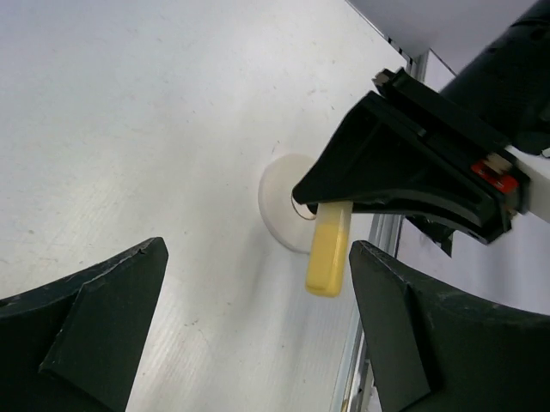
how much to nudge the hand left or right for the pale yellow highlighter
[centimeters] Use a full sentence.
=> In the left-right direction, the pale yellow highlighter is displaced from the claw by 4.4 cm to the right.
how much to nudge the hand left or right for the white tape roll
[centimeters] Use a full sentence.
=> In the left-right direction, the white tape roll is displaced from the claw by 2.5 cm to the right.
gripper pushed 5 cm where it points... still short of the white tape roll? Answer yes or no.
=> yes
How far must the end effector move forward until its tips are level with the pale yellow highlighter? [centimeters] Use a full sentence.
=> Along where the gripper points, the separation between its tips and the pale yellow highlighter is 3.5 cm.
